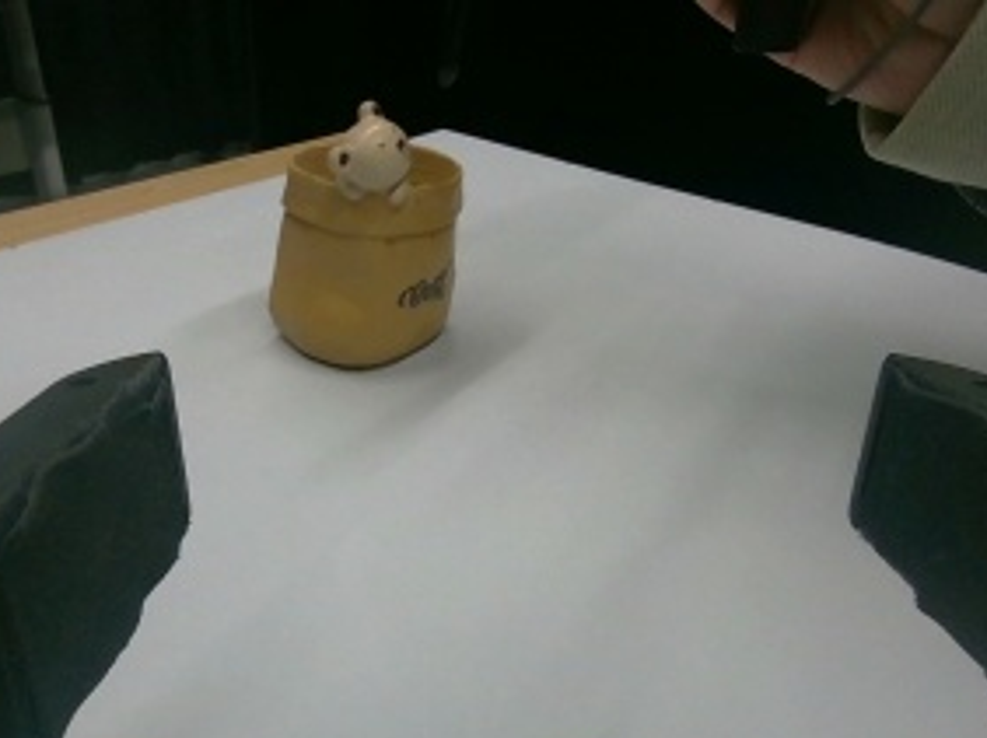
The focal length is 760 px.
How long is the holder physically? (Unit: cm)
about 10.2 centimetres
Guess how far the holder is from the lens. (Unit: cm)
about 30.5 centimetres
Can you estimate how wide the holder actually is? (Unit: cm)
about 7.1 centimetres
